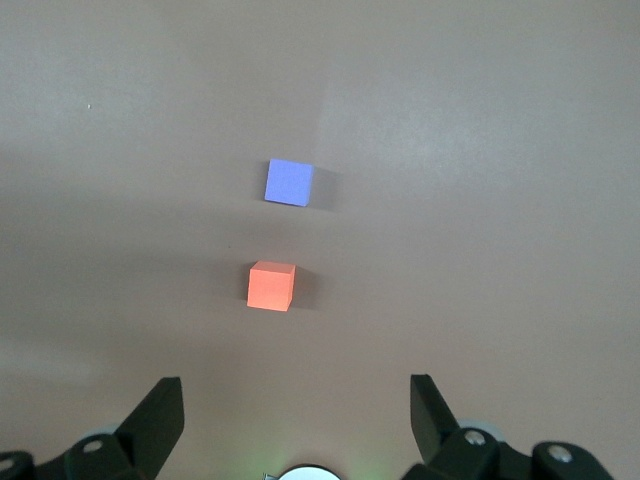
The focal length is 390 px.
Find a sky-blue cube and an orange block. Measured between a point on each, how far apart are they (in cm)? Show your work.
Sky-blue cube: at (290, 179), depth ≈ 56.1 cm
Orange block: at (270, 277), depth ≈ 58.9 cm
Gap in the image plane ≈ 14.8 cm
Depth gap = 58.9 - 56.1 = 2.8 cm
Distance = sqrt(gap in the image plane^2 + depth gap^2) = sqrt(14.8^2 + 2.8^2) = 15.1 cm
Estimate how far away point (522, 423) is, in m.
0.67
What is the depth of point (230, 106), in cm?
60.6
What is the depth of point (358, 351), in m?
0.67
